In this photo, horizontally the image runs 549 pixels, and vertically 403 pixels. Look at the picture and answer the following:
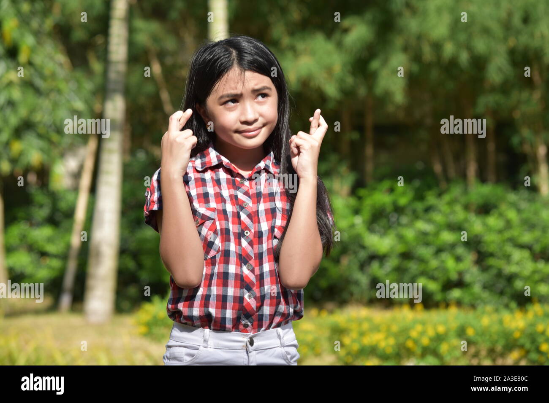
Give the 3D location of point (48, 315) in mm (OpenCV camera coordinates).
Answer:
(-2627, 1327, 6965)

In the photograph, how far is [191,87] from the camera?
60.5 inches

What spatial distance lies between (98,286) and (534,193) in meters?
5.03

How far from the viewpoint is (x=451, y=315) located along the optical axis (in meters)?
5.07

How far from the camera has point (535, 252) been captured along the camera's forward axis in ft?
21.2

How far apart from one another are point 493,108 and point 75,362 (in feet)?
19.0

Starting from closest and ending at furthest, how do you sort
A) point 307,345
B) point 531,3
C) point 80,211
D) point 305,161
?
point 305,161 → point 307,345 → point 531,3 → point 80,211

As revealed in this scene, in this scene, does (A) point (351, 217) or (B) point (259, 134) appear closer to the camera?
(B) point (259, 134)

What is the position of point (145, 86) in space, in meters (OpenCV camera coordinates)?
(-1.66, -1.48, 7.69)

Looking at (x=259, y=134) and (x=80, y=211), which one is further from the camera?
(x=80, y=211)

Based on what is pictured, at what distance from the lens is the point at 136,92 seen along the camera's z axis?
25.4 feet

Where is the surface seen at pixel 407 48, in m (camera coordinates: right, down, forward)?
(1.46, -1.68, 6.56)

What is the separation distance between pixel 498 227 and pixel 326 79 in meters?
2.49

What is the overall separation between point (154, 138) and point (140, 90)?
34.6 inches

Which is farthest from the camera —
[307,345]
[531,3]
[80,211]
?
[80,211]

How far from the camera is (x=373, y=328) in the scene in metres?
4.68

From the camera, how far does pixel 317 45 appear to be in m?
6.56

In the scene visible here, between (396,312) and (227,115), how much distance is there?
4270 mm

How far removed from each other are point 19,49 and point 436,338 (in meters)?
5.34

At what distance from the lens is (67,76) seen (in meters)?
7.11

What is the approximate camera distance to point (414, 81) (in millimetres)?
7445

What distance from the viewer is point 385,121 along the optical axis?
9.42 m
